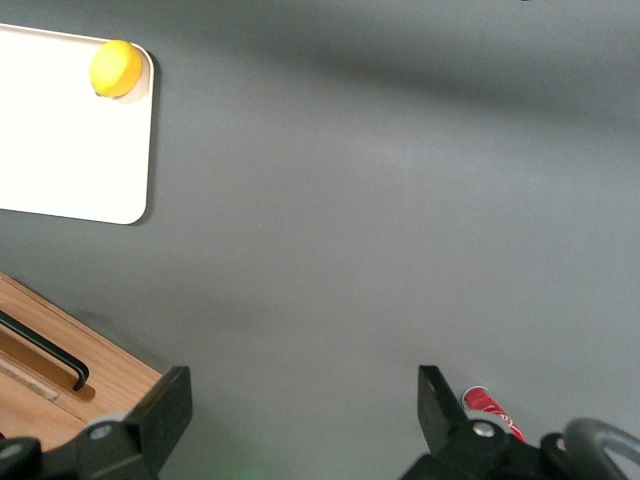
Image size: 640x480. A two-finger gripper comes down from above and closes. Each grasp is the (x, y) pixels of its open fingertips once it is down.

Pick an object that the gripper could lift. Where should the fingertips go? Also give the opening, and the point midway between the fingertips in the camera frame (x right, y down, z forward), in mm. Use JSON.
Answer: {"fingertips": [[92, 49], [147, 85]], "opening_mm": 89, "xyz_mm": [-294, -250, 551]}

